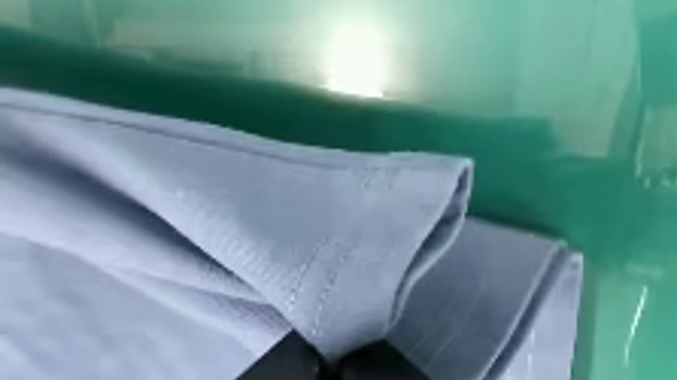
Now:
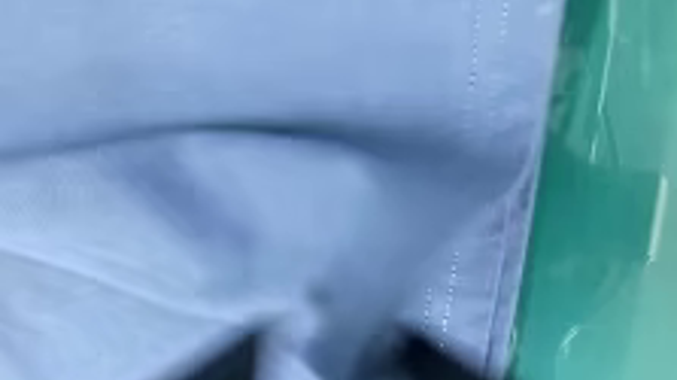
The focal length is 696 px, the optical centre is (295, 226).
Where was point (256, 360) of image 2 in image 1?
on the gripper
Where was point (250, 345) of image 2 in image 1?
on the gripper
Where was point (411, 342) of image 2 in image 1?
on the gripper
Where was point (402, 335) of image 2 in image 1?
on the gripper
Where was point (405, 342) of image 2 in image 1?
on the gripper
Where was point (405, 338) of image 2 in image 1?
on the gripper
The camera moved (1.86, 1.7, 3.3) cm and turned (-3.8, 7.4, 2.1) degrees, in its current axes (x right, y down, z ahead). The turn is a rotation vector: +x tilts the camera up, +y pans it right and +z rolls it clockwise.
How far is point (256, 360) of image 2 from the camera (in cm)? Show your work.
Match in image 1: it moves with the camera, so can't triangulate
Estimated depth: about 13.9 cm
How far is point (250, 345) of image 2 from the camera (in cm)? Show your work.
Match in image 1: it moves with the camera, so can't triangulate
Estimated depth: about 14.3 cm
